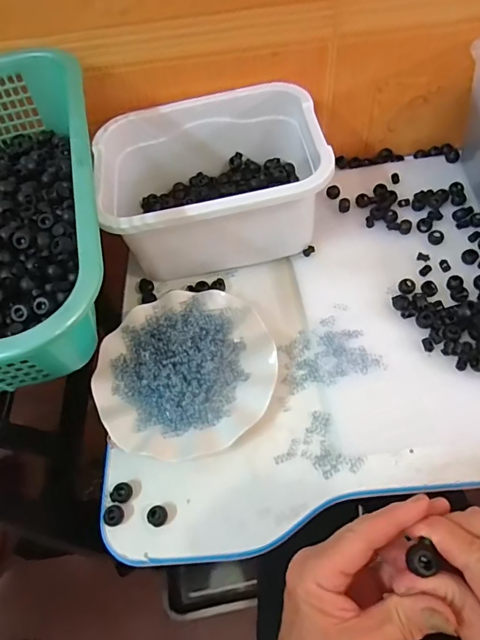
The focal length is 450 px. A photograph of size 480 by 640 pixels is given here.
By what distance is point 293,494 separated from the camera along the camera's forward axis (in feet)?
1.32

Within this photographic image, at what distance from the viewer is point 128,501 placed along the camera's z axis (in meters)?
0.41

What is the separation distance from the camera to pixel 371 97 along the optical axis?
0.57 metres

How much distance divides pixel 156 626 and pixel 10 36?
99.1 cm

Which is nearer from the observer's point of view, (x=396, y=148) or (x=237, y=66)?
(x=237, y=66)

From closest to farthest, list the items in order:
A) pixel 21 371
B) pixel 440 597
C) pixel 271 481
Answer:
pixel 440 597 < pixel 21 371 < pixel 271 481

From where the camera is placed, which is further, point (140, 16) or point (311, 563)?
point (140, 16)

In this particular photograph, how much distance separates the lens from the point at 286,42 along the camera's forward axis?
20.21 inches

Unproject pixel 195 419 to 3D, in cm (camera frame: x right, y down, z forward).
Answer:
(-4.2, 9.6, 43.1)

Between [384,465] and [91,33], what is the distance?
1.795 ft

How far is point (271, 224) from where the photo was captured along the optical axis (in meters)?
0.52

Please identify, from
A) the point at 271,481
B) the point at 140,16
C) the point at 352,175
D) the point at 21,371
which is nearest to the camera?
the point at 21,371

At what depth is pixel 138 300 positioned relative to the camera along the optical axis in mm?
540

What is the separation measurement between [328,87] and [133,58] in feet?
0.77

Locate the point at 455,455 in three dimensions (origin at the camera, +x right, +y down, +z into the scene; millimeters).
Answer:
(197, 124, 411)

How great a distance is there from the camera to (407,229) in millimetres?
535

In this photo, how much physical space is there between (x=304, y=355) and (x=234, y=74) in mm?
350

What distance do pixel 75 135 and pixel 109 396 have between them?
0.24 m

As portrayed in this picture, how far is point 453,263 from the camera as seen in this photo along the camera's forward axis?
1.662 ft

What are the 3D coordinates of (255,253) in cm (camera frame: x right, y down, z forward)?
(1.9, -8.0, 53.7)

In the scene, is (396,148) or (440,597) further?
(396,148)

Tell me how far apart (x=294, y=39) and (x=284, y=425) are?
1.404 feet

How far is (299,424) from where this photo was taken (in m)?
0.44
